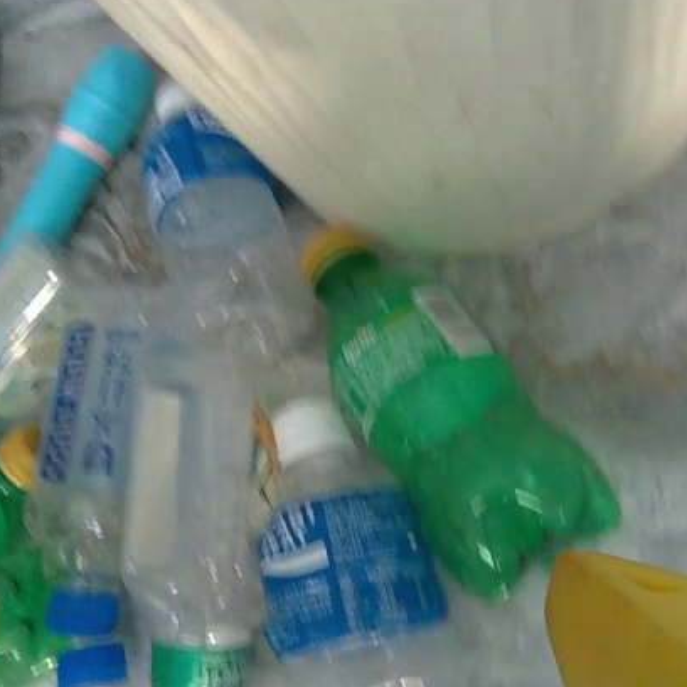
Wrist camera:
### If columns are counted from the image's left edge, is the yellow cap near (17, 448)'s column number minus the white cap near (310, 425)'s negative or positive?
negative

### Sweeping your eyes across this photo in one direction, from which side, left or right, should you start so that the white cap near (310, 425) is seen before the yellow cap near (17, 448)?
right

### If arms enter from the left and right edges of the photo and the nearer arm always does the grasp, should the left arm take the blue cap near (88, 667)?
yes

